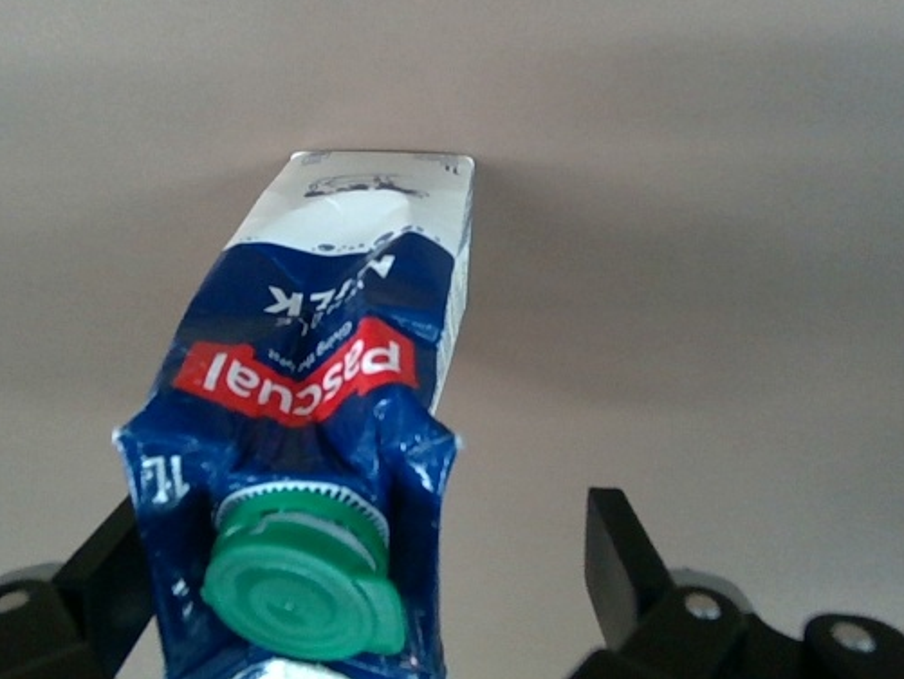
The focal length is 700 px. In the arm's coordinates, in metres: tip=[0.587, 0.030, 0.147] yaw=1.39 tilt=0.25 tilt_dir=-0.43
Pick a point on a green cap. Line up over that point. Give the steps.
Green cap: at (295, 576)
Spot straight below the gripper: (426, 269)
Offset right in the picture ≈ -0.008 m
Offset up in the picture ≈ 0.026 m (as if seen from straight overhead; perspective puts the point's pixel below the landing spot)
Picture right, in the arm's axes = (cos(yaw), sin(yaw)) = (cos(1.39), sin(1.39)) = (0.180, 0.984)
Picture up, in the arm's axes = (-sin(yaw), cos(yaw)) = (-0.984, 0.180)
Move = offset right * picture right + offset up * picture up = -0.008 * (0.180, 0.984) + 0.026 * (-0.984, 0.180) = (-0.027, -0.003) m
Target = tip + move = (0.587, 0.030) + (-0.027, -0.003) = (0.560, 0.027) m
Length of the move = sqrt((-0.027)^2 + (-0.003)^2) = 0.027 m
Lined up before moving (within 0.02 m)? 0.027 >= 0.02, so no
